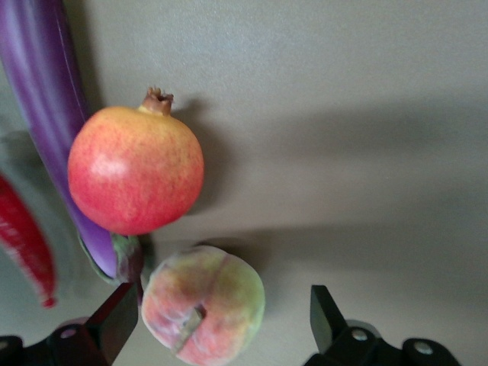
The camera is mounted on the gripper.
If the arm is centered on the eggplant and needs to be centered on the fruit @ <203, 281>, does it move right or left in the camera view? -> right
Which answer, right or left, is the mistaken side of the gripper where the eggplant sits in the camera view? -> right
